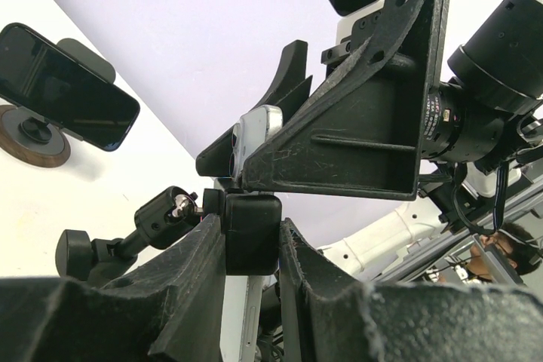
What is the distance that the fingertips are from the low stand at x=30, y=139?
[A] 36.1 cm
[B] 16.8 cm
[A] 36.1 cm
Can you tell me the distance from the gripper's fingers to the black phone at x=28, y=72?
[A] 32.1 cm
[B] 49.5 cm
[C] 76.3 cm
[A] 32.1 cm
